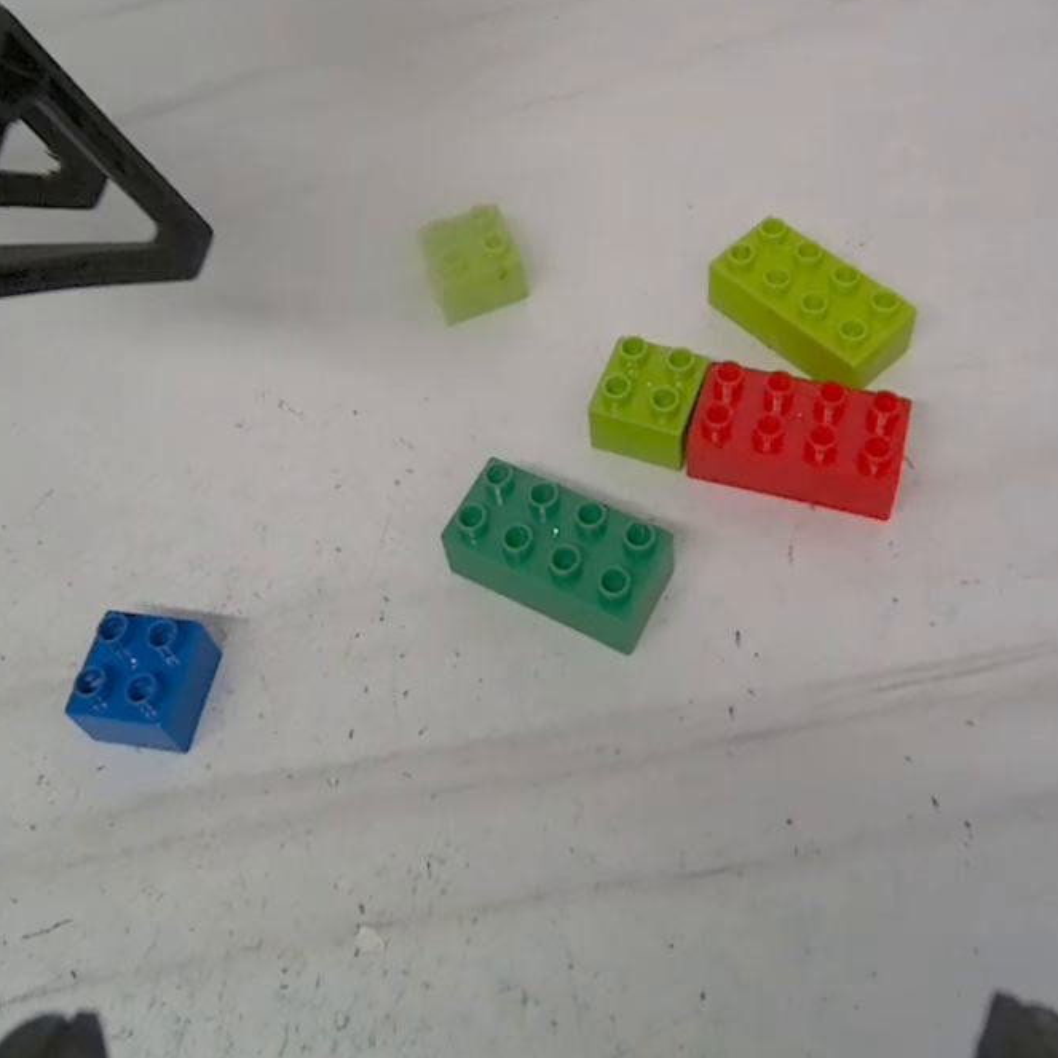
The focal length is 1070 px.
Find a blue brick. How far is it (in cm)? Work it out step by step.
Position in the image: (150, 664)
Endpoints: (87, 659), (204, 700)
Apparent size = √((204 - 87)² + (700 - 659)²) = 124 px
Physical size ≈ 3.5 cm
Distance = focal length · physical size / apparent size = 1070 · 3.5 / 124 = 30.2 cm
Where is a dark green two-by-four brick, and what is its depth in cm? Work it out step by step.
Position in the image: (544, 544)
Endpoints: (461, 504), (658, 597)
Apparent size = √((658 - 461)² + (597 - 504)²) = 218 px
Physical size ≈ 6.6 cm
Distance = focal length · physical size / apparent size = 1070 · 6.6 / 218 = 32.4 cm
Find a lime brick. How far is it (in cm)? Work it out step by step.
Position in the image: (789, 291)
Endpoints: (725, 252), (894, 361)
Apparent size = √((894 - 725)² + (361 - 252)²) = 201 px
Physical size ≈ 6.7 cm
Distance = focal length · physical size / apparent size = 1070 · 6.7 / 201 = 35.7 cm
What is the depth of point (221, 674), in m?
0.331
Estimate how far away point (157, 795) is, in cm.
31.1
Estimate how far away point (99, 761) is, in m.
0.319
